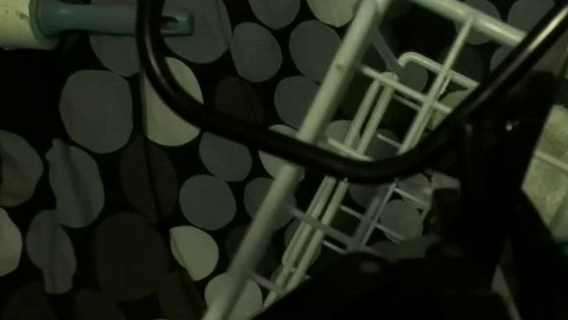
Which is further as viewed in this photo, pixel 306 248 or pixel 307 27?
pixel 307 27

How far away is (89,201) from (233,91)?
0.578 feet

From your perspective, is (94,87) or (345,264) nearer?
(345,264)

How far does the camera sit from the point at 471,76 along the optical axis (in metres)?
0.50

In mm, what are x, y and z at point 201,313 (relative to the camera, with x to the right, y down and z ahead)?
(-78, 148, 567)

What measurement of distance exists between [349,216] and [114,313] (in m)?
0.25

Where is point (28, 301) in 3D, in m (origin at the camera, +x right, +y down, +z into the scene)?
(-0.245, 0.139, 0.602)

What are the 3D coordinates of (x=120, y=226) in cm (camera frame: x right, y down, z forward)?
(-15.4, 6.4, 58.0)

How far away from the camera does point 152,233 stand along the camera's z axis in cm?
57.4

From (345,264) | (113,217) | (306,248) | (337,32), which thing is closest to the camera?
(345,264)

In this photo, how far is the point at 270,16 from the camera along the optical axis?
1.786 ft

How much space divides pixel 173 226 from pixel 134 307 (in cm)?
8.6

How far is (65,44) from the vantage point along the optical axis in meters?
0.59

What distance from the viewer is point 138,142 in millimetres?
576

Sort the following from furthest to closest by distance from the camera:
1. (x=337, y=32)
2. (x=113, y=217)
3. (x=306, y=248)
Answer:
(x=113, y=217) > (x=337, y=32) > (x=306, y=248)

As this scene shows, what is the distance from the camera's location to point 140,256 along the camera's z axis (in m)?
0.58

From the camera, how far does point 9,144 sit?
603mm

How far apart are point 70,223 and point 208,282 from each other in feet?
0.47

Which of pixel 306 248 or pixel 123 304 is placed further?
pixel 123 304

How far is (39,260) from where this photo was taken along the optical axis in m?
0.60

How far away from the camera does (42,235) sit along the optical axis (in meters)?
0.60

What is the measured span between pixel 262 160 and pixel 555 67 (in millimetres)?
422
